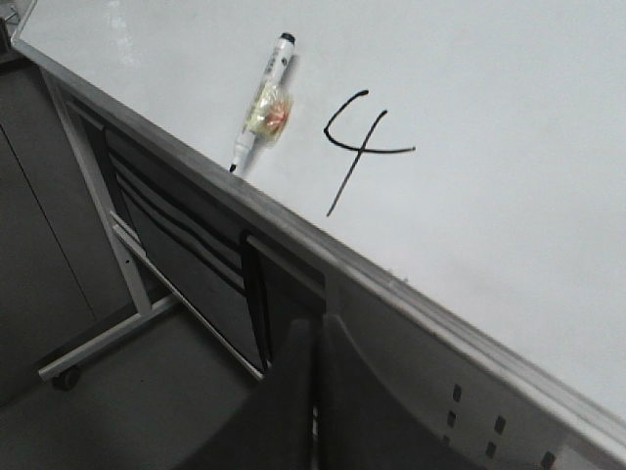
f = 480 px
(1) Is point [306, 413] in excess of 30 mm from the lens?
Solution: Yep.
(2) Can you tell how far point [242, 77] is from the camera? I need it in mm. Roughly is fine. Leave out the unit.
Solution: 465
(3) If you stretched a string from point [306, 413] straight to point [242, 77], how long would it be? I need it in mm. Roughly is fine. Leave out the unit.
Solution: 432
(4) Tell me: point [114, 210] or point [478, 274], which is nearer the camera?
Solution: point [478, 274]
(5) distance camera point [32, 164]
I need it in mm. Roughly is fine. Leave out the unit.
Solution: 991
(6) Distance of point [478, 274] relative to point [114, 210]? I need it in mm. Roughly is fine. Leave out the unit.
Solution: 992
(7) Along the viewing direction, how far away is point [371, 399]? I need it in mm. Roughly is fine. Leave out the unit.
Solution: 78
(8) Give me the range from the camera to point [180, 237]. I need it in mm. Roughly is fine. Leave out the unit.
Solution: 739
